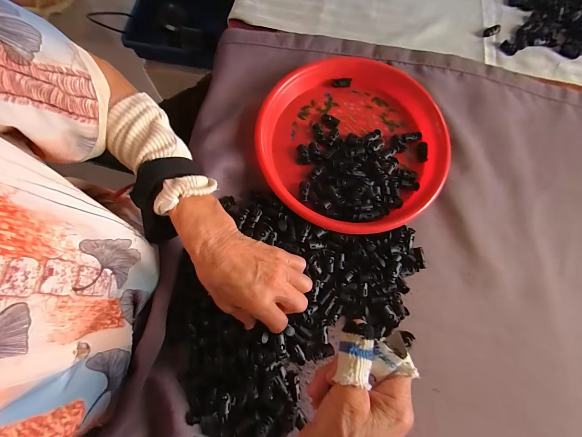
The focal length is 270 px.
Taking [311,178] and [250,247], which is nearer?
[250,247]

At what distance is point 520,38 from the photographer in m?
0.449

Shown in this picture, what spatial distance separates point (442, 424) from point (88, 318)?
37.8 cm

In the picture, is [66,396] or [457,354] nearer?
[66,396]

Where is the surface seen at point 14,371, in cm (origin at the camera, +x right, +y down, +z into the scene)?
(-16.6, 9.2, 16.1)

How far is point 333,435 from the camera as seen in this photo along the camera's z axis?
168 millimetres

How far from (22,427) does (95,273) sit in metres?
0.103

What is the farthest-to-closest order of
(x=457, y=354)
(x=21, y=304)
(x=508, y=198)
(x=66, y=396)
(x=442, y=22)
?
(x=442, y=22) → (x=508, y=198) → (x=457, y=354) → (x=66, y=396) → (x=21, y=304)

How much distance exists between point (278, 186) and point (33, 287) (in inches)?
9.56

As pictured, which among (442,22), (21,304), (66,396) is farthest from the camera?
(442,22)

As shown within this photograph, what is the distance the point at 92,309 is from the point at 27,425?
7.6 centimetres

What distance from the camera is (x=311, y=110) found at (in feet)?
1.306

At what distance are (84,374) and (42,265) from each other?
0.112 meters

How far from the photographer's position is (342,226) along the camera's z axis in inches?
13.02

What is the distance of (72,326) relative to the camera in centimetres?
20.1

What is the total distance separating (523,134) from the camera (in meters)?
0.400

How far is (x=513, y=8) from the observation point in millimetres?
470

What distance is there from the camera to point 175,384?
0.292m

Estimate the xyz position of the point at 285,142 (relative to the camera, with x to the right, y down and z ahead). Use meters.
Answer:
(-0.008, -0.108, 0.383)

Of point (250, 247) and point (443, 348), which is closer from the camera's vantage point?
point (250, 247)

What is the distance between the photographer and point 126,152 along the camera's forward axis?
26.5cm

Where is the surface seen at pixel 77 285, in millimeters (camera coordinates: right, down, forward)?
(-163, 51, 206)

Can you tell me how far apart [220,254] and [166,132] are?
131 millimetres
